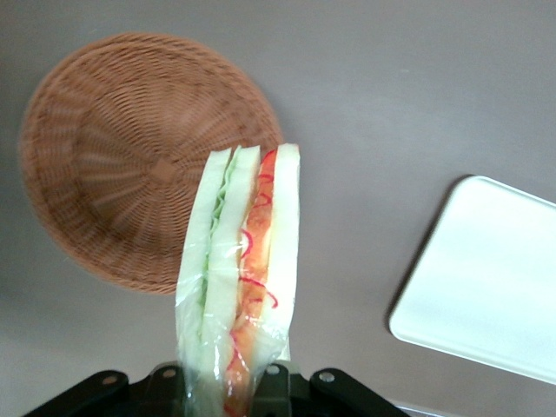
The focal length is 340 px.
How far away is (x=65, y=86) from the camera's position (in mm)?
354

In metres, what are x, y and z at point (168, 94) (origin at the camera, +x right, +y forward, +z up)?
(-0.131, 0.394, 0.139)

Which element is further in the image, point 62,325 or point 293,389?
point 62,325

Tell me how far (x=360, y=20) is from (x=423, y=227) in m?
0.281

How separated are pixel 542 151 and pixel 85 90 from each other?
1.900 ft

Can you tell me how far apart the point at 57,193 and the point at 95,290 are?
0.492ft

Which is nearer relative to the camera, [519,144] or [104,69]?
[104,69]

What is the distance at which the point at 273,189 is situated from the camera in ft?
0.488

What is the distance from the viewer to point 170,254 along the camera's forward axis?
438mm

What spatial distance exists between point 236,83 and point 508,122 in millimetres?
358

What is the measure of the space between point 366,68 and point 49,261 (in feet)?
1.590

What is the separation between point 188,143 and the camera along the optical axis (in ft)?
1.345

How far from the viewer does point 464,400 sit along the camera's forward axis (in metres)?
0.554

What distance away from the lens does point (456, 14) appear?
404mm

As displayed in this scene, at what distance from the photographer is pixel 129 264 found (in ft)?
1.376

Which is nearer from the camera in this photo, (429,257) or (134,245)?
(134,245)

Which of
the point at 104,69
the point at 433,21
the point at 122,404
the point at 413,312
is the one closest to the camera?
the point at 122,404

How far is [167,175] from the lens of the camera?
0.419 meters

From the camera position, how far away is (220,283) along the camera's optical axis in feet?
0.418

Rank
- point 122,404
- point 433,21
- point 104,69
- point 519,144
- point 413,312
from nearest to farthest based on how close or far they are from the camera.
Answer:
1. point 122,404
2. point 104,69
3. point 433,21
4. point 519,144
5. point 413,312

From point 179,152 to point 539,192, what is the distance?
1.617 ft

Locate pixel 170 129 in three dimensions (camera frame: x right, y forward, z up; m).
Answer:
(-0.132, 0.405, 0.101)

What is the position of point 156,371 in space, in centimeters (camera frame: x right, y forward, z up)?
(-4.2, 11.4, -5.4)
